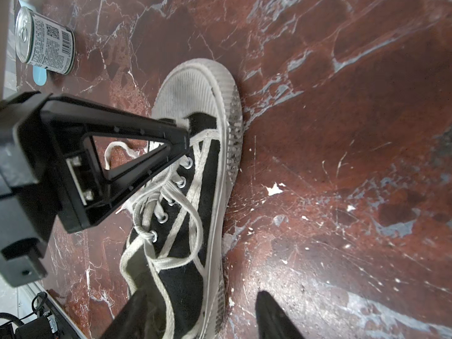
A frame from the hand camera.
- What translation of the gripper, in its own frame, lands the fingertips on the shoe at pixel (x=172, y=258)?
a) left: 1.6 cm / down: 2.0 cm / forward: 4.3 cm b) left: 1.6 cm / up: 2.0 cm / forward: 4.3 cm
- a) left: 1.6 cm / down: 2.0 cm / forward: 4.3 cm
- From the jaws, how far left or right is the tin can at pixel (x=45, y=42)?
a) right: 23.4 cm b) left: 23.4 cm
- b) left: 23.4 cm
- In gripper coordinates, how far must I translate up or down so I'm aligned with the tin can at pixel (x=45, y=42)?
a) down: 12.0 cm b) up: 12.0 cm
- b) up: 12.0 cm
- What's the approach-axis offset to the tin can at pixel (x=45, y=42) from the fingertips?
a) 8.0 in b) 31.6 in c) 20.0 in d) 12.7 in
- d) 12.7 in
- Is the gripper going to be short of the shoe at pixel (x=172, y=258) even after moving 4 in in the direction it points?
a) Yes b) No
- b) No
